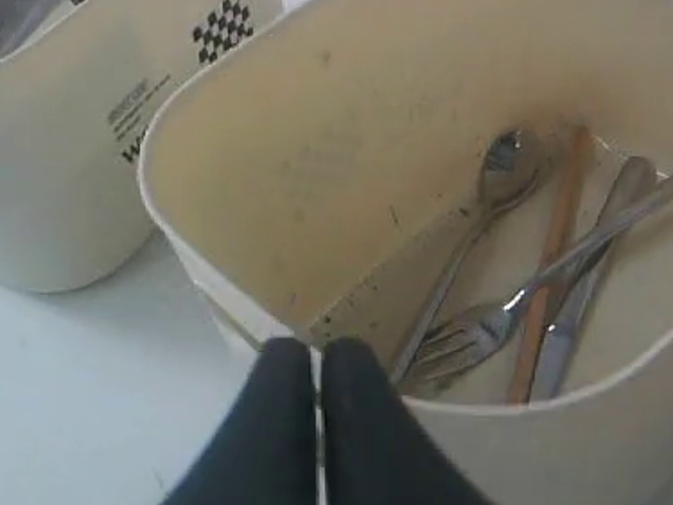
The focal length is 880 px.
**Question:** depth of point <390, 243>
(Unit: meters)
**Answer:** 0.42 m.

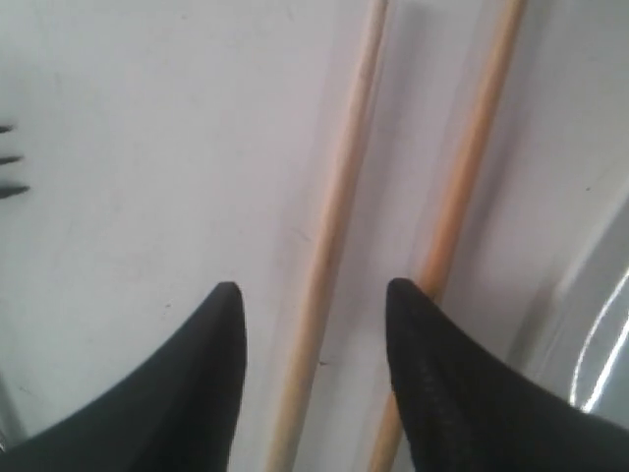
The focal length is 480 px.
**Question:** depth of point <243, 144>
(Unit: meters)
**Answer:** 0.13 m.

